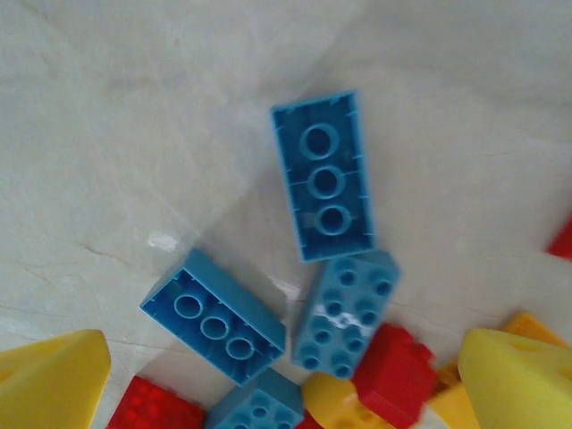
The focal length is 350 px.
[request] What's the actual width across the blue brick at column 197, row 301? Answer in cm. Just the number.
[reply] 3.6
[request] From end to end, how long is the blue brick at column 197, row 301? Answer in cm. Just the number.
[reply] 6.5
